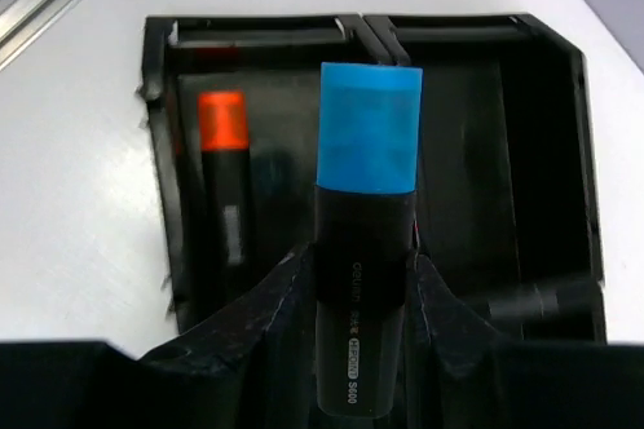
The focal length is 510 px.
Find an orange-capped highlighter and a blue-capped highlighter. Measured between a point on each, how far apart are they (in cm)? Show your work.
Orange-capped highlighter: at (226, 185), depth: about 29.3 cm
Blue-capped highlighter: at (370, 142), depth: about 12.1 cm
Offset across the image: about 8.7 cm
Depth offset = 29.3 - 12.1 = 17.2 cm
Straight-line distance = sqrt(offset across the image^2 + depth offset^2) = sqrt(8.7^2 + 17.2^2) = 19.3 cm
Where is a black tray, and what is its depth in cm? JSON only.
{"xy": [587, 162], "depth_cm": 30.2}
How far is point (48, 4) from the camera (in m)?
0.283
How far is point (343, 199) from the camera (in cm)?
12.7
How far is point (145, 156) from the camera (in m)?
0.297
